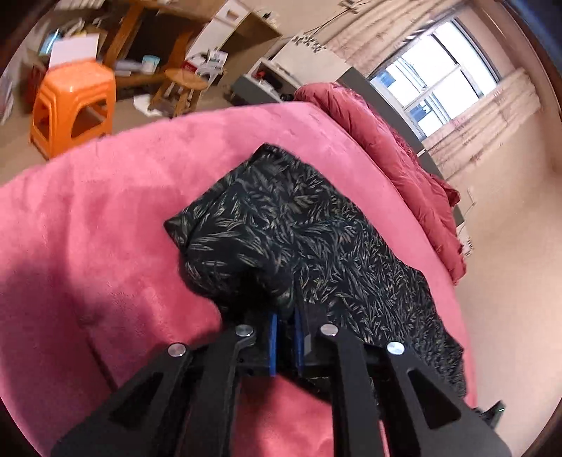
sensor-to-pixel <259, 272> distance - 89 mm
nearer the camera, pixel <253, 77> or pixel <196, 385> - Pixel <196, 385>
pixel <187, 204> camera range - 127 mm
pixel <130, 351> camera range - 65 mm
pixel <190, 125> depth (from camera) - 179 mm
